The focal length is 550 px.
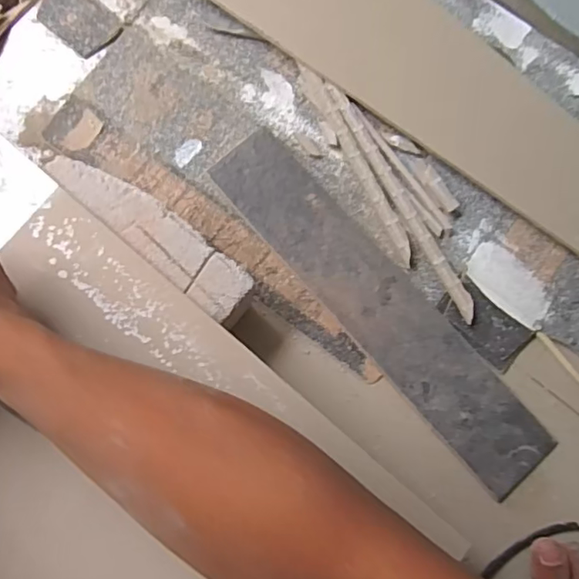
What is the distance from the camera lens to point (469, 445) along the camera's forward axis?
487 millimetres

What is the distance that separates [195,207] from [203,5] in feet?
0.688

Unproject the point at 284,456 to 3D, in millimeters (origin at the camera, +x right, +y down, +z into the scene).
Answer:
(-3, 78, 256)

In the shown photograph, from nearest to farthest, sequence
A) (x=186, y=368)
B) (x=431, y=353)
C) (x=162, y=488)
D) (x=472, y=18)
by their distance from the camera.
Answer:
(x=162, y=488) < (x=186, y=368) < (x=431, y=353) < (x=472, y=18)

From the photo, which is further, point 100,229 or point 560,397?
point 560,397

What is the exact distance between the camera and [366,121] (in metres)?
0.526

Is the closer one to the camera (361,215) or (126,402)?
(126,402)

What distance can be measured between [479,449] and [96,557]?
13.08 inches

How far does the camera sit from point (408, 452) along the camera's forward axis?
49.2cm

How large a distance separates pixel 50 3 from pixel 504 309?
1.747 feet

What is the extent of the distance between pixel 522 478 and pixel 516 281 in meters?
0.177

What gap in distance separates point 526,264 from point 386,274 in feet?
0.444

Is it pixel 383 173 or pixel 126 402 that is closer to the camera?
pixel 126 402

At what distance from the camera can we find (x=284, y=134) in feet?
1.742

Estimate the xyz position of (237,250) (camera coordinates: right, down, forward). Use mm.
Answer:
(-49, -37, 514)

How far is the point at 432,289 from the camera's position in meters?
0.514

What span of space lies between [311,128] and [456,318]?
0.746ft

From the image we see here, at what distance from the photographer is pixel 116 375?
28.1 cm

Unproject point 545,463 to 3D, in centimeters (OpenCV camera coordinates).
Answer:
(23.1, 15.7, 49.5)

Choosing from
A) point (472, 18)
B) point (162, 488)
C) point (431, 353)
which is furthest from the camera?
point (472, 18)

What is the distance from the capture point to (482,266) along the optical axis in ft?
1.689

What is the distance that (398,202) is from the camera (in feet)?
1.678

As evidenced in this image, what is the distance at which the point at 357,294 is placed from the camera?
50.5 cm
